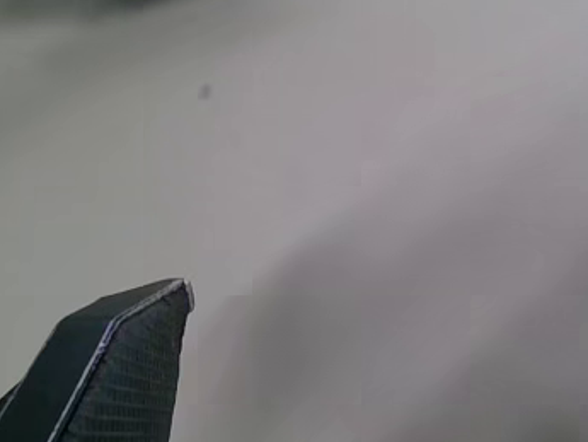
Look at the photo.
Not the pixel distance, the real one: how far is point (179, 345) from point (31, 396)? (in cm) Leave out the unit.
3.3
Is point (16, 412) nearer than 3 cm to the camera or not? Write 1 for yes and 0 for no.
0
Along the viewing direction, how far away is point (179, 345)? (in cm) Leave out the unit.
9.8
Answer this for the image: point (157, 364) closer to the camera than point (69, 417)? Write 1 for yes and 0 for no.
0
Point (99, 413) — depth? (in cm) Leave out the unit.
6.8
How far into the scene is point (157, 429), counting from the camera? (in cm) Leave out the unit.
8.5
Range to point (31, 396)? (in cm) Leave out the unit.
6.6
